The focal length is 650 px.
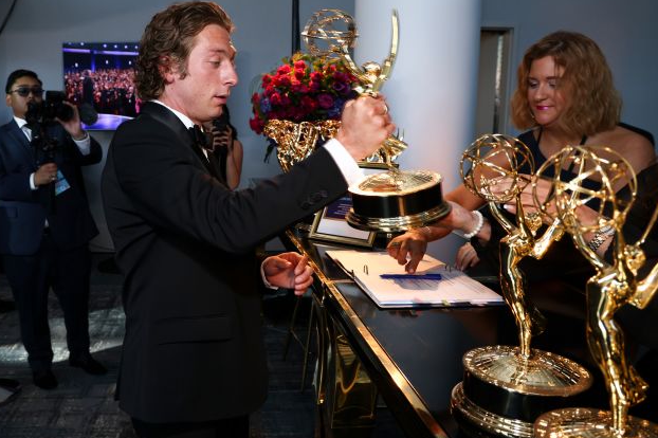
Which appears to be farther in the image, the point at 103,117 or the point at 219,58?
the point at 103,117

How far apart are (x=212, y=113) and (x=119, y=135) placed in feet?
0.78

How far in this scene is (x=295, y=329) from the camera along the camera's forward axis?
4738mm

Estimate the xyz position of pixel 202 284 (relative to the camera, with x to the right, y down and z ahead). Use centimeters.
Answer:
(-30, 15, 152)

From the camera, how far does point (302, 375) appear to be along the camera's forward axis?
12.7 feet

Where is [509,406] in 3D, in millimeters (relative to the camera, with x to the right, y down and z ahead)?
(272, 283, 979)

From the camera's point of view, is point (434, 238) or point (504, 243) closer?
point (504, 243)

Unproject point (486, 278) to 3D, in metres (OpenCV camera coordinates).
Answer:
(0.48, 0.18, 1.99)

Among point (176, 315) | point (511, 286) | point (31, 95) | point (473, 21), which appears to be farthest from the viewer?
point (31, 95)

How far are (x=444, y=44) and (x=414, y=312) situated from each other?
1.61 m

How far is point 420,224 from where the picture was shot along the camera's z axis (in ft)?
3.74

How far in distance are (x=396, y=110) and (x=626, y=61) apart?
547 centimetres

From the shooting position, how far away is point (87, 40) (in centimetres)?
686

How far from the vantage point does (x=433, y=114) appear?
2896 millimetres

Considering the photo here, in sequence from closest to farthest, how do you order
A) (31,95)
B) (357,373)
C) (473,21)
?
(357,373)
(473,21)
(31,95)

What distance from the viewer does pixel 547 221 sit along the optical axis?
3.35ft

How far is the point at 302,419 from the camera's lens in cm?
330

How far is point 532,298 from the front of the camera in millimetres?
1729

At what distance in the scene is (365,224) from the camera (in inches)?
47.0

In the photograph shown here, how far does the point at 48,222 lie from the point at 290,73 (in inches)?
67.5

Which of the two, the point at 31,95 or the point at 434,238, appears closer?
the point at 434,238

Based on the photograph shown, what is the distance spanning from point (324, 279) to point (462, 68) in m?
1.41

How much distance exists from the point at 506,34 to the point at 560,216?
6.98 m
